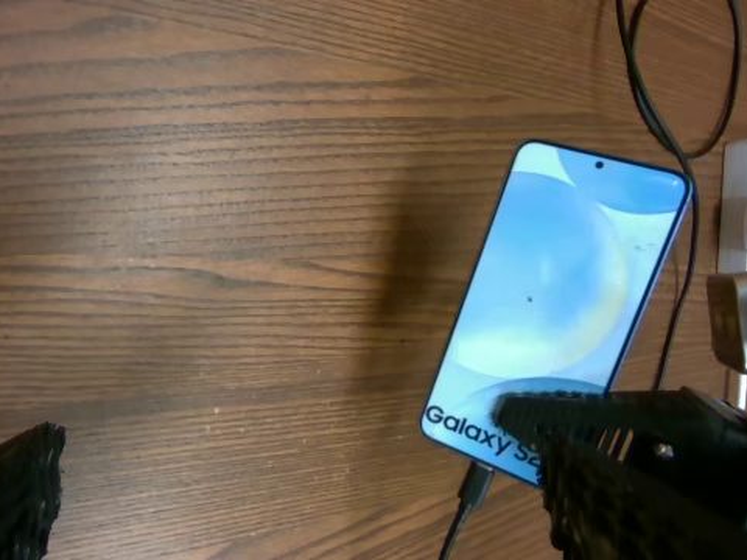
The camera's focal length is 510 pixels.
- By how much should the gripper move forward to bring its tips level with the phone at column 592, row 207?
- 15 centimeters
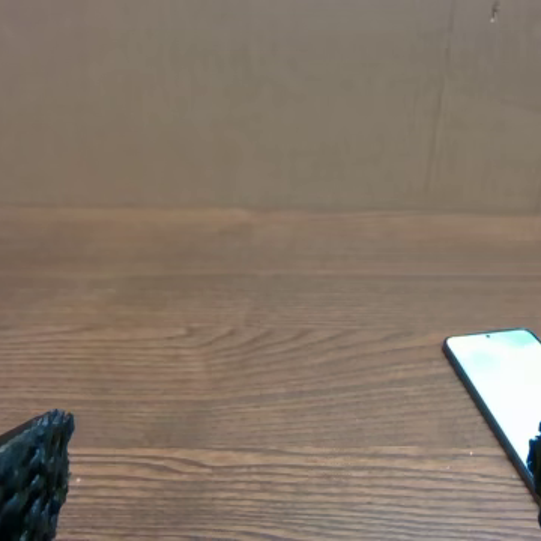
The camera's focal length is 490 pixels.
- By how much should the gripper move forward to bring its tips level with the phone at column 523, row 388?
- 19 centimeters
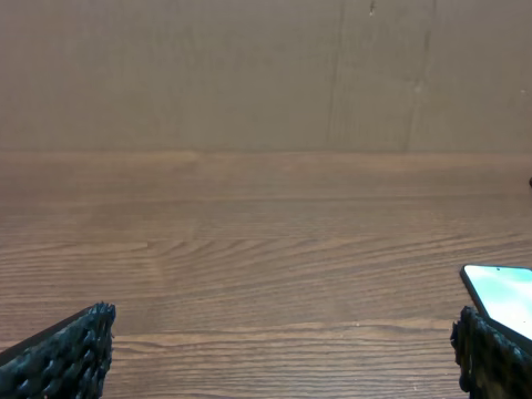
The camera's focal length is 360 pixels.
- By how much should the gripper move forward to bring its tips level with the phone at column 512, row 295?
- 19 centimeters
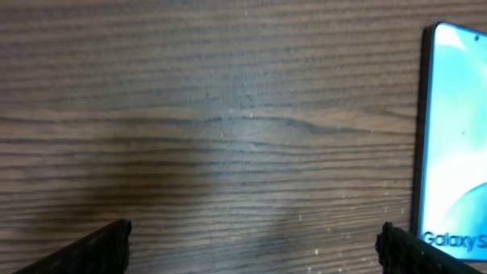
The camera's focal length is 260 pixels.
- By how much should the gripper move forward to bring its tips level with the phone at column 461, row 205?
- 7 centimeters
